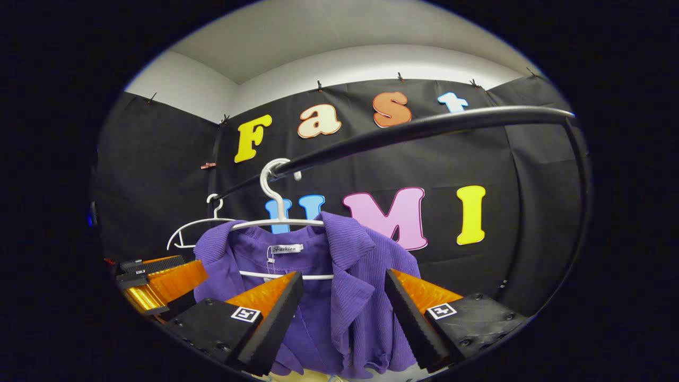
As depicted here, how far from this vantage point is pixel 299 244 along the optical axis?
0.832 feet

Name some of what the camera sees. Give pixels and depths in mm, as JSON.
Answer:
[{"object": "rail", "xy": [424, 127], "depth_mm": 109}, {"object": "cardigan", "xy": [355, 286], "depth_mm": 162}]

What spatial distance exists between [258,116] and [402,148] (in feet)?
2.89

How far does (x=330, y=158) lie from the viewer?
16.5 centimetres

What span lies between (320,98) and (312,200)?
63.6cm

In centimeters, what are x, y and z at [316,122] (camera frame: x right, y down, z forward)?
(-12.0, -41.3, 77.1)

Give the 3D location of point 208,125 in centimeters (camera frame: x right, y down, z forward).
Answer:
(-98.4, -58.8, 86.6)

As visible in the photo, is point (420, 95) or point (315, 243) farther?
point (420, 95)

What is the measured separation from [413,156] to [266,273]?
2.228ft

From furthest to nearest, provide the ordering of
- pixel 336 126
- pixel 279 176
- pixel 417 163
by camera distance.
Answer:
pixel 336 126 → pixel 417 163 → pixel 279 176

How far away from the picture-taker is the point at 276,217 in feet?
2.46

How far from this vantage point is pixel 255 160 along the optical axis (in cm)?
81.2

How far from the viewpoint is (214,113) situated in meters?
1.21

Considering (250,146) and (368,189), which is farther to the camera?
(250,146)

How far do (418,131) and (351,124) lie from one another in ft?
2.27

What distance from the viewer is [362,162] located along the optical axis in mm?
689

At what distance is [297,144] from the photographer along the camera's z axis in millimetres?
771

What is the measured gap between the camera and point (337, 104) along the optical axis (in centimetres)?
76.6
